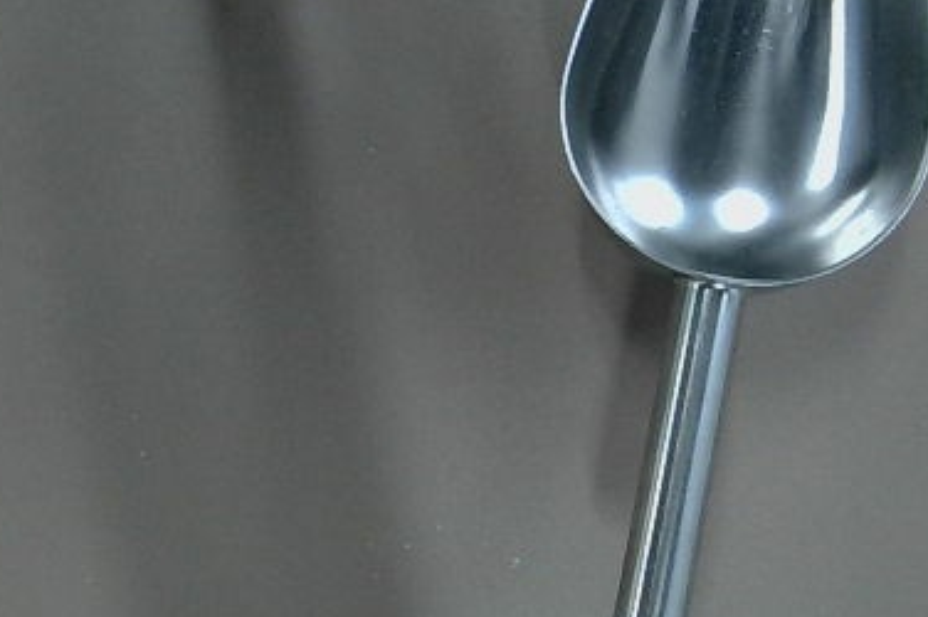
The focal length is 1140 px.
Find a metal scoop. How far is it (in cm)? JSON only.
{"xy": [751, 65], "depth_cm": 31.3}
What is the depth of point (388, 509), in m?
0.350
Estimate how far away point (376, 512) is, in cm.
35.1
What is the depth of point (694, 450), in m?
0.292
